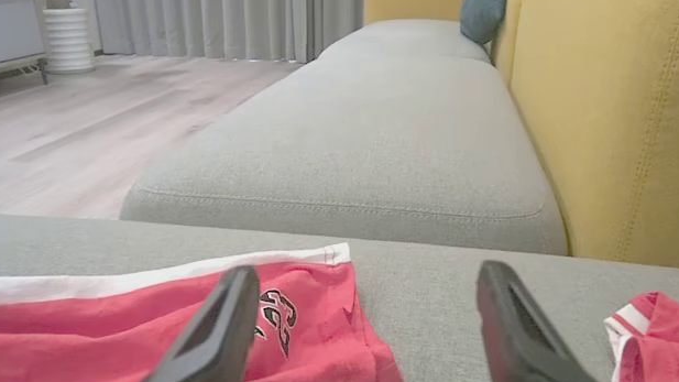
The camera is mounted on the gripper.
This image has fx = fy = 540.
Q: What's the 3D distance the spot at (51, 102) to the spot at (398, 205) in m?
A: 2.52
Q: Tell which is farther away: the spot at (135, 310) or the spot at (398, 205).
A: spot at (398, 205)
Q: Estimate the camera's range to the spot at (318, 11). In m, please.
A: 3.76
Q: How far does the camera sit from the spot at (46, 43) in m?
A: 3.21
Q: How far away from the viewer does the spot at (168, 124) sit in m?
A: 2.26
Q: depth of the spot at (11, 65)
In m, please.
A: 2.81
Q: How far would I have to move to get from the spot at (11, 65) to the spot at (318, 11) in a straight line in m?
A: 1.87
